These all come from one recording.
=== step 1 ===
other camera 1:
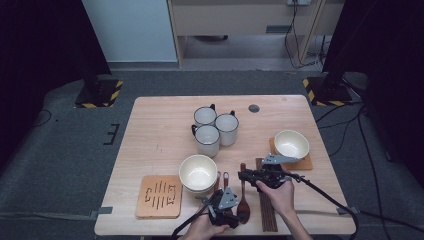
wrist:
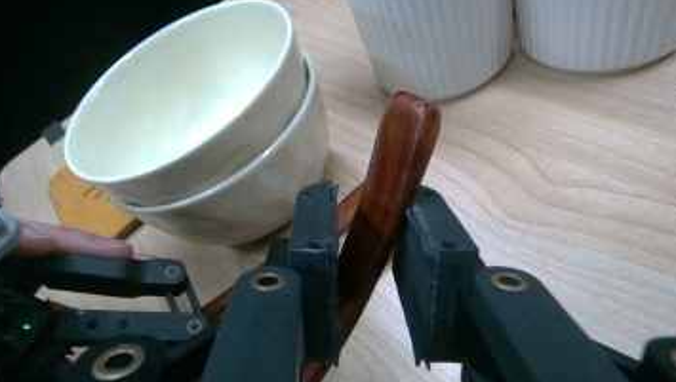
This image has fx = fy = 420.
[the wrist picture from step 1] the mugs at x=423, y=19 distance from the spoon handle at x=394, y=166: 5.6 inches.
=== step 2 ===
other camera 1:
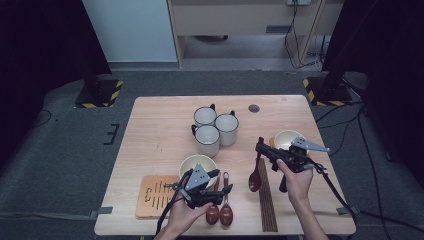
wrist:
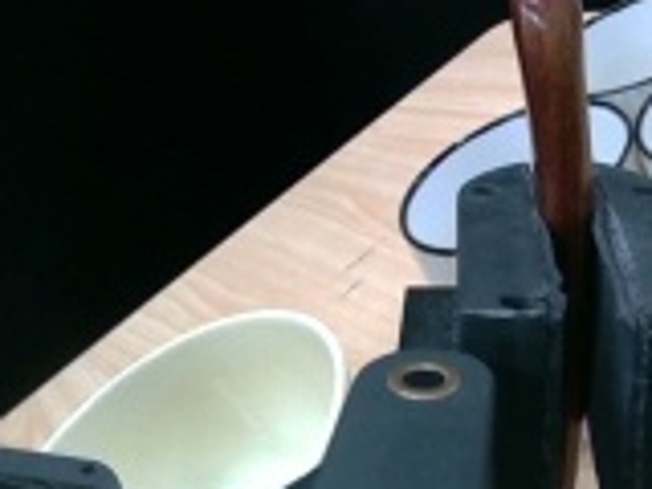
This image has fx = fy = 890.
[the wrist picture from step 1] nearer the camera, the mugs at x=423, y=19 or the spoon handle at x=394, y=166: The spoon handle.
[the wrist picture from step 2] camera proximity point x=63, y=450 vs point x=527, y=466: Point x=527, y=466.
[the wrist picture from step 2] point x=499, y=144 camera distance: 13.1 inches.
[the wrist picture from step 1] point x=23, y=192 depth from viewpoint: 14.7 inches.
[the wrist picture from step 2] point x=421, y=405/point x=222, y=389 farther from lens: Point x=222, y=389.
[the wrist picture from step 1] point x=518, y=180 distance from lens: 7.6 inches.
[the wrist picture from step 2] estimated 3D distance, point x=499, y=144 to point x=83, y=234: 45.9 inches.
